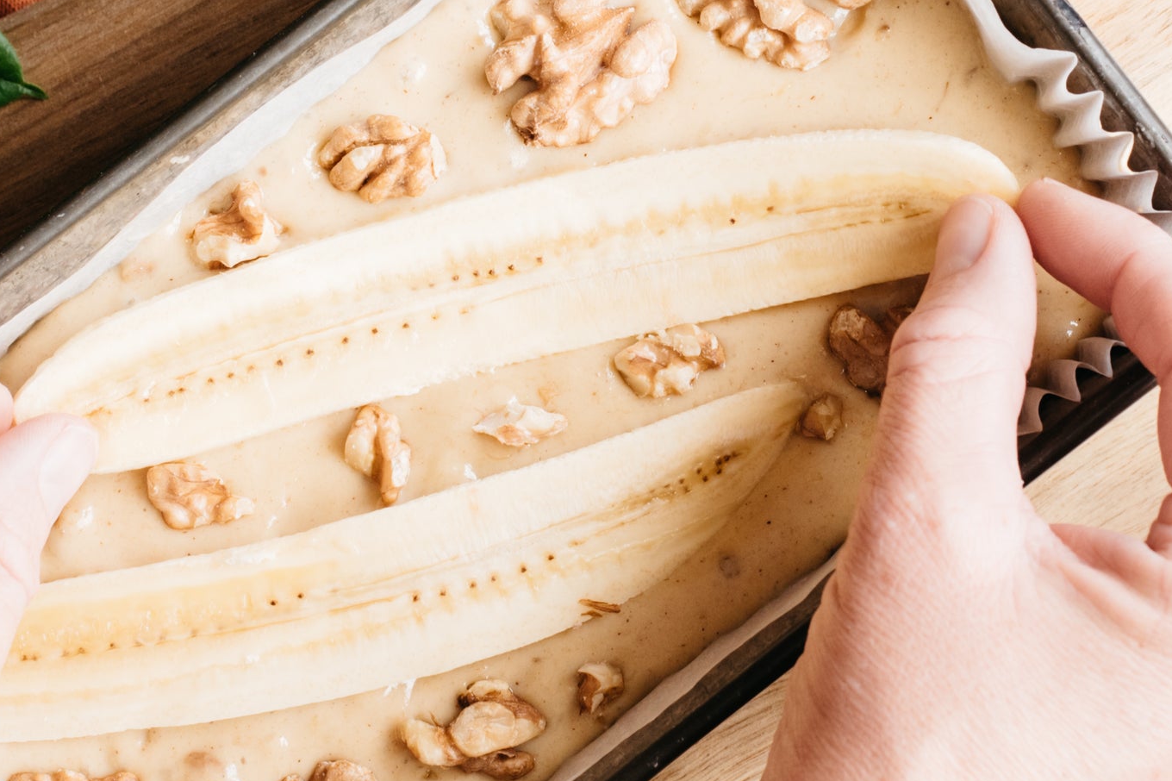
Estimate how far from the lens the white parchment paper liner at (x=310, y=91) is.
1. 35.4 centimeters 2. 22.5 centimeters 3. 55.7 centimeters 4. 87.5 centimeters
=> 1
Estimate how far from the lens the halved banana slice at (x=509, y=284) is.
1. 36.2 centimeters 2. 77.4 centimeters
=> 1
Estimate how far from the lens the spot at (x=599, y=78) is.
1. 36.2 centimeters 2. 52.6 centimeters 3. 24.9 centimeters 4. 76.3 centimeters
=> 1
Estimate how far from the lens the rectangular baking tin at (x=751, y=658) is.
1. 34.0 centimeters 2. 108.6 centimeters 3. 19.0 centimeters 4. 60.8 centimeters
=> 1
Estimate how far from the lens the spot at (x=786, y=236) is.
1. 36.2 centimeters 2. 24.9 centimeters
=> 1
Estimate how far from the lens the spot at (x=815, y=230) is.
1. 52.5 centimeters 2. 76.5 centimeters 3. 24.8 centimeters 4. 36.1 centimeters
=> 4
